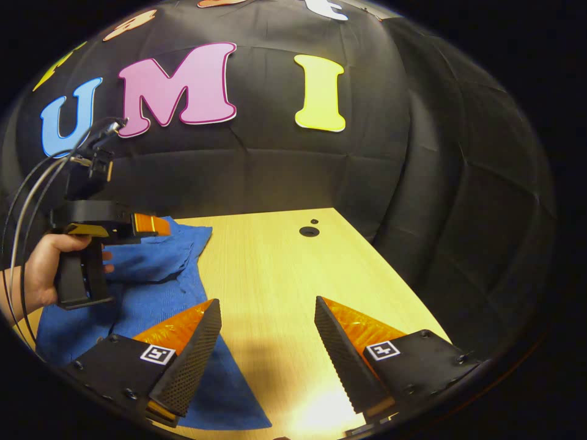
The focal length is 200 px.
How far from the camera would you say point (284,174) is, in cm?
That's 57.0 centimetres.
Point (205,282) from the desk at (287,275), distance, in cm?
Roughly 15.9 centimetres in a straight line.
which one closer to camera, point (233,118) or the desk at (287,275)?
The desk at (287,275), by the look of it.
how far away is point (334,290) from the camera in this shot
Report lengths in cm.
Point (334,290) sits about 33.2 centimetres away.
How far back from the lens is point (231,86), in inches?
It's roughly 14.8 inches from the lens.
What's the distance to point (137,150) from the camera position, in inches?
About 15.5 inches.
